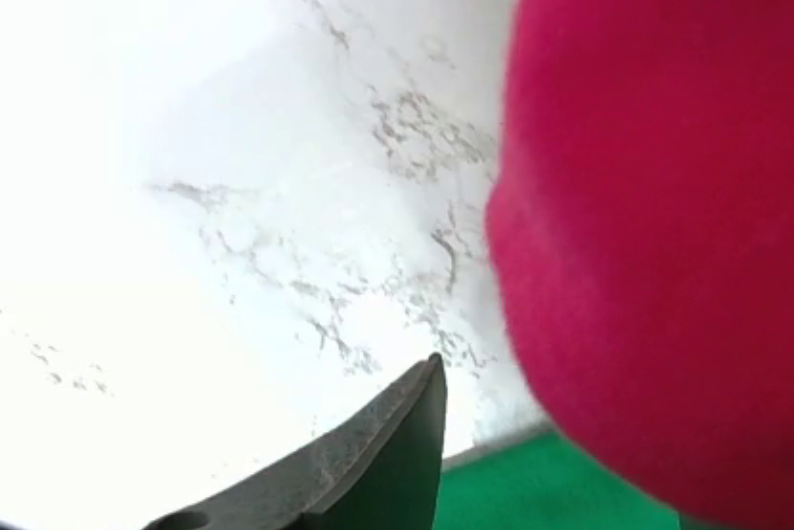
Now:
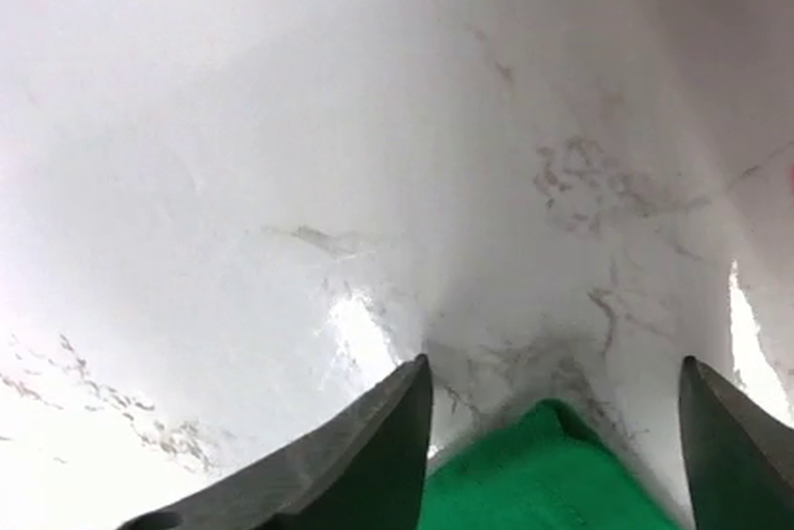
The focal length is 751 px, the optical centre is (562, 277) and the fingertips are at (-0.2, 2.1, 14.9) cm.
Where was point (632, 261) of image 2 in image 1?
[466, 203]
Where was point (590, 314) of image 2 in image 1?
[434, 253]
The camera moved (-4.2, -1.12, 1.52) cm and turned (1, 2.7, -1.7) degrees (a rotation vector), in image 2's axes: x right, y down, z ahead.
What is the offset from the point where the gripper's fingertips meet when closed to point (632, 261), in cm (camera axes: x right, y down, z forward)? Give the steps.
In image 1: (466, 203)
Lens distortion: small
With the camera's turn undone = (466, 203) rotated by (-1, -2.7, 1.7) degrees = (432, 212)
Disparity in x = 432 − 632 = -200 px
Pixels from centre = 432 − 562 = -130 px
Depth = (focal length × move right − pixels from centre × move ahead) ÷ disparity = (751 × (-4.2) − (-130) × 1.52) ÷ (-200) = (-3154.2 − (-197.6)) ÷ (-200) = -2956.6 ÷ (-200) = 14.8 cm
Right of the camera = (x − centre x) × depth ÷ focal length = (632 − 562) × 14.8 ÷ 751 = 1.4 cm
Down from the camera = (y − centre y) × depth ÷ focal length = (261 − 277) × 14.8 ÷ 751 = -0.3 cm
Offset = (right, down, depth) − fingertips = (1.4, -0.3, 14.8) − (-0.2, 2.1, 14.9) = (1.6, -2.4, -0.1) cm
If I closed now, would that point be between the fingertips? no
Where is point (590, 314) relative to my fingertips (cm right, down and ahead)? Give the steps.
In image 1: (434, 253)
Lens distortion: small
With the camera's turn undone = (434, 253) rotated by (-1, -2.7, 1.7) degrees = (398, 262)
Disparity in x = 398 − 590 = -192 px
Pixels from centre = 398 − 562 = -164 px
Depth = (focal length × move right − pixels from centre × move ahead) ÷ disparity = (751 × (-4.2) − (-164) × 1.52) ÷ (-192) = (-3154.2 − (-249.28)) ÷ (-192) = -2904.92 ÷ (-192) = 15.1 cm
Right of the camera = (x − centre x) × depth ÷ focal length = (590 − 562) × 15.1 ÷ 751 = 0.6 cm
Down from the camera = (y − centre y) × depth ÷ focal length = (314 − 277) × 15.1 ÷ 751 = 0.7 cm
Offset = (right, down, depth) − fingertips = (0.6, 0.7, 15.1) − (-0.2, 2.1, 14.9) = (0.8, -1.4, 0.2) cm
If I closed now, would that point be between the fingertips? maybe
